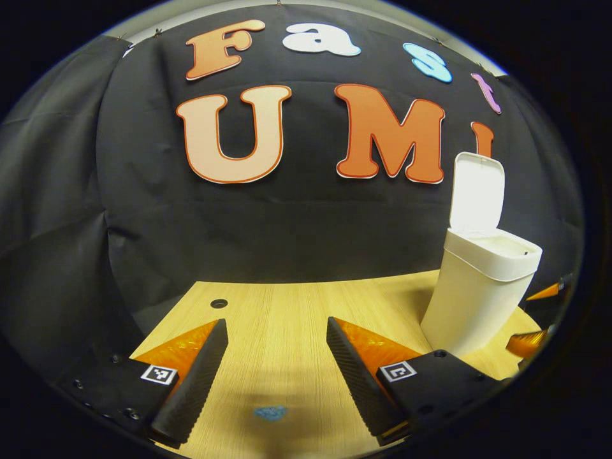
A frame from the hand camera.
[request] Work out how far the surface at (x=349, y=155) is from the camera's viewpoint.
[reply] 51.1 centimetres.
[request] Find the depth of the surface at (x=235, y=169).
[reply] 50.5 centimetres.
[request] From the camera's point of view, is the surface at (x=356, y=208) more than 100 centimetres away? (Y/N)
[reply] N.
[request] Which one is closer to the lens, the surface at (x=347, y=256) or the surface at (x=393, y=318), in this image?
[reply] The surface at (x=393, y=318).
[request] Work out how far the surface at (x=236, y=87) is from the camera's viewpoint.
[reply] 41.5 centimetres.
[request] Would the surface at (x=339, y=244) be more than 100 centimetres from the camera in this shot? (Y/N)
[reply] N.
